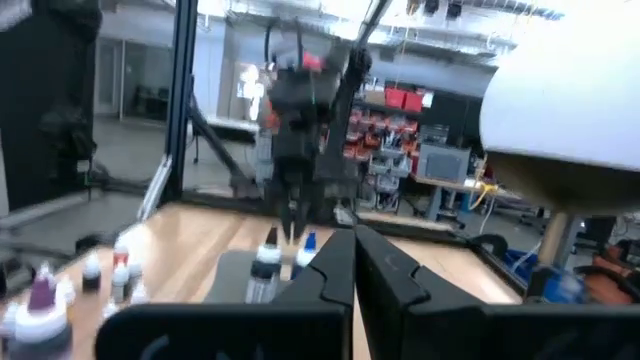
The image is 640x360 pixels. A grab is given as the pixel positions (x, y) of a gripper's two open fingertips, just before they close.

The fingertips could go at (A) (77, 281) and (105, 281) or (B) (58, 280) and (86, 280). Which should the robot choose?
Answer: A

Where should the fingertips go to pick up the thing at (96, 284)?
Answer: [[72, 284], [109, 279]]

